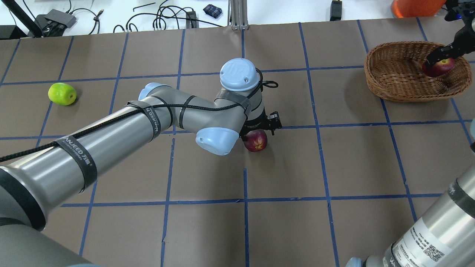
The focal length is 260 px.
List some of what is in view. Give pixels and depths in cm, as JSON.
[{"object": "black usb hub", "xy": [55, 23], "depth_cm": 122.7}, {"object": "black power adapter", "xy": [336, 7], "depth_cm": 116.8}, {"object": "aluminium frame post", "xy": [237, 15], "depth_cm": 99.9}]
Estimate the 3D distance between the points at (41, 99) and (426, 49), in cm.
142.6
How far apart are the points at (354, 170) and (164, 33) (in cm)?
90.9
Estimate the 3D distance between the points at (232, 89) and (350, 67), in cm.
63.6
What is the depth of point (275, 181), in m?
0.81
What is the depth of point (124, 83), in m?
0.99
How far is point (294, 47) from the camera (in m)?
1.02
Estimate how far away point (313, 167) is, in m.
0.82
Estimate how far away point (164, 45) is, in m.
1.06
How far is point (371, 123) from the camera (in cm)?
86.7
